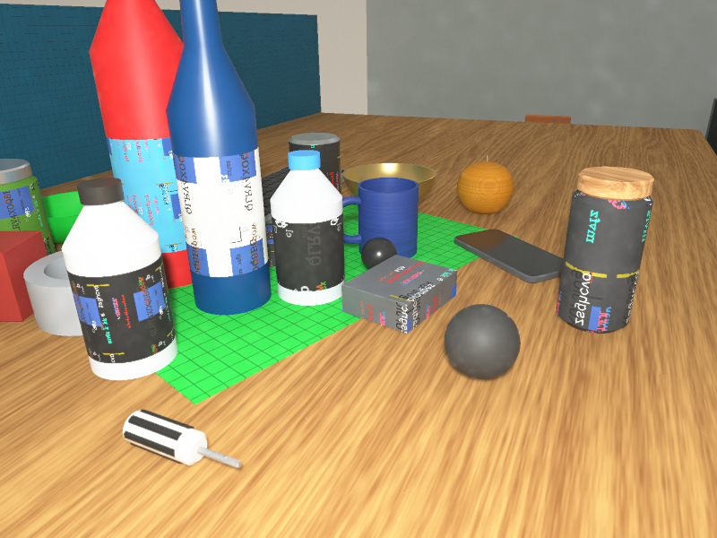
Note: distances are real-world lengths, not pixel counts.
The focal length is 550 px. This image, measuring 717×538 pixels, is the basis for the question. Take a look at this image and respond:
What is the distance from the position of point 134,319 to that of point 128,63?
0.783 ft

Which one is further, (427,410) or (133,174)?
(133,174)

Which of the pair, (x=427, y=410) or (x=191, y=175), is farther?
(x=191, y=175)

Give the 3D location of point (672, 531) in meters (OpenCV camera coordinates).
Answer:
(0.167, 0.139, 0.291)

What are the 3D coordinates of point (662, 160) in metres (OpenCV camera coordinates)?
(0.609, -0.218, 1.097)

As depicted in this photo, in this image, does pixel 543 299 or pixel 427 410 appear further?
pixel 543 299

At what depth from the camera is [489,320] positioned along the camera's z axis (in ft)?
1.30

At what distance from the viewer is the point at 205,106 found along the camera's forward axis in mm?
448

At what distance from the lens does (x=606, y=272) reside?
45.2 cm

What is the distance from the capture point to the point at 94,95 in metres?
1.04

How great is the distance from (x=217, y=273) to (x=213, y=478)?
21.6 centimetres

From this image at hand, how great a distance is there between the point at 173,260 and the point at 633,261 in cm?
43.4

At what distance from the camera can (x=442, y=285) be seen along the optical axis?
0.52 meters

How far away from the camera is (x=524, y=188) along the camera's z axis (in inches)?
36.18

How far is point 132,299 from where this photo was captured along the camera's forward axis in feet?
1.33

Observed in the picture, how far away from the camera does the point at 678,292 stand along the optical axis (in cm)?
55.1

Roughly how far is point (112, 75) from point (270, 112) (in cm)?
111.3
